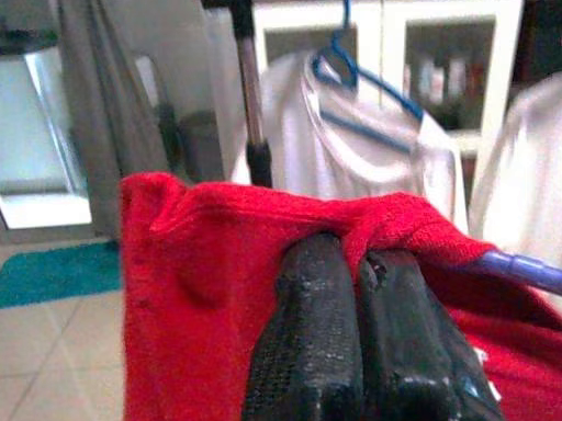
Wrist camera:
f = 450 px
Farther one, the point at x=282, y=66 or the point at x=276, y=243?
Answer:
Farther: the point at x=282, y=66
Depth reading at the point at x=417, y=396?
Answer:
Roughly 2.3 in.
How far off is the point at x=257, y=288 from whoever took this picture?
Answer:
The point at x=257, y=288 sits about 4.0 in away.
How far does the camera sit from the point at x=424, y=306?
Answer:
It's roughly 2.7 in from the lens.
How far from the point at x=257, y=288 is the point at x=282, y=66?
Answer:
Somewhere around 19.0 in.
